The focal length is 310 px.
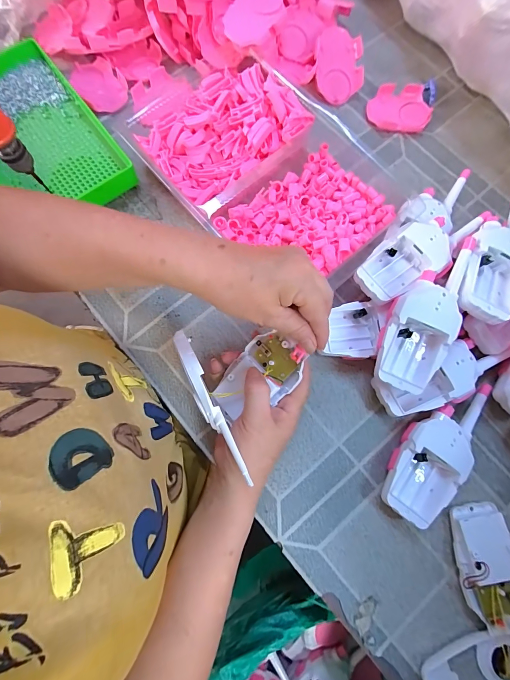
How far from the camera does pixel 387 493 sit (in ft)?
1.030

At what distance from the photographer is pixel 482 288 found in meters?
0.335

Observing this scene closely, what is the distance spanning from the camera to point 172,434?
0.322m

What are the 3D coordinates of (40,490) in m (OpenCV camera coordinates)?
(-0.115, 0.081, 0.168)

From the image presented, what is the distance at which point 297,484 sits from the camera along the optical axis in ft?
1.116

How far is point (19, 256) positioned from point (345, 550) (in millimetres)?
417

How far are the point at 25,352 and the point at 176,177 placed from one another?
27.5 centimetres

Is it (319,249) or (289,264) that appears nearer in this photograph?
(289,264)

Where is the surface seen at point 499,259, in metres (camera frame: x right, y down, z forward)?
(0.256, -0.084, 0.328)

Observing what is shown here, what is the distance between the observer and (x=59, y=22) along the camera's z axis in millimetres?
437

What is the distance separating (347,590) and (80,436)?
0.307 metres

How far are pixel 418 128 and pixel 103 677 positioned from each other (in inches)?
24.49

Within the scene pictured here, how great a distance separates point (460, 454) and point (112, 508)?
1.044 ft

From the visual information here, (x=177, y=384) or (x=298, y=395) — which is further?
(x=177, y=384)

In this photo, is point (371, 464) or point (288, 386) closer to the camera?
point (288, 386)

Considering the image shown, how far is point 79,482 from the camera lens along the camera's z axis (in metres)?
0.190

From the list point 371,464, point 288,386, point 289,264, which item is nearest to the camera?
point 289,264

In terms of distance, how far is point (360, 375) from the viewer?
363mm

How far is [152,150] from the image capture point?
1.255ft

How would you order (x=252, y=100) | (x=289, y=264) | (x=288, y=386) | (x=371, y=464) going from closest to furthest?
(x=289, y=264), (x=288, y=386), (x=371, y=464), (x=252, y=100)

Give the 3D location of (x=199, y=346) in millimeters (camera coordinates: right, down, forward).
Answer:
(-66, 8, 369)

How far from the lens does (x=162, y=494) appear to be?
0.254 meters

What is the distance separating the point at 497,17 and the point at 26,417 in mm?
559
